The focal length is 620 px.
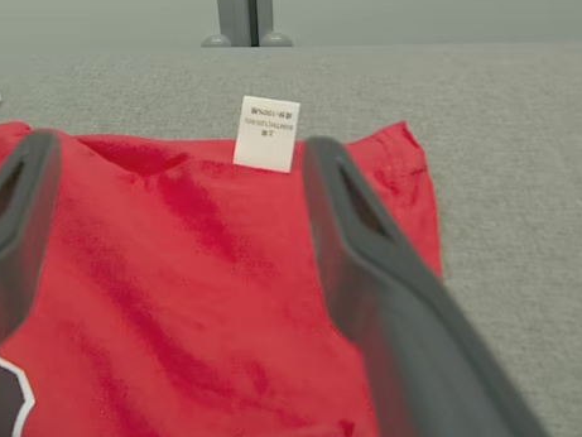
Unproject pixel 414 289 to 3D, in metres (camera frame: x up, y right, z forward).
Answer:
(-0.008, 0.015, 0.081)

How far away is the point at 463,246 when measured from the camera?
261mm

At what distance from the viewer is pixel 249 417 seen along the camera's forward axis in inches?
7.61

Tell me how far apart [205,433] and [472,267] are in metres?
0.122

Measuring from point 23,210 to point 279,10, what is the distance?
25.67 inches

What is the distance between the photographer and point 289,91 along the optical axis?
360 millimetres

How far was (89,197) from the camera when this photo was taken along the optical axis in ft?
0.832

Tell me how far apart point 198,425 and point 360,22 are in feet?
1.917

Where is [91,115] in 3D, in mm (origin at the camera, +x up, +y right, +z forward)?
(59, -116, 341)

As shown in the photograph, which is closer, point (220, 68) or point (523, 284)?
point (523, 284)

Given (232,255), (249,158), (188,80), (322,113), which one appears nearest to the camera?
(232,255)

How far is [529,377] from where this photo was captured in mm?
219

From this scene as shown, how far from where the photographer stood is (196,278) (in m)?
0.234

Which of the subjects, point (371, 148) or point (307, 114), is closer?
point (371, 148)

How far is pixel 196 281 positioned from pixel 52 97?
0.649ft

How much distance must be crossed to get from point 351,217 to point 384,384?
0.023 metres

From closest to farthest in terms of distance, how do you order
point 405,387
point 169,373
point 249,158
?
point 405,387 < point 169,373 < point 249,158

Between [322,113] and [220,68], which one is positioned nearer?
[322,113]

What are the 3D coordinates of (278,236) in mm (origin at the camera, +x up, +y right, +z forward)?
(-7, -6, 246)

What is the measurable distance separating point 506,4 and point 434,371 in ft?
2.226

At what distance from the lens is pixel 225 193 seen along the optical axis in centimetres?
25.8

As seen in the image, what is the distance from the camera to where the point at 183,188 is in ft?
0.869

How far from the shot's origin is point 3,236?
7.7cm
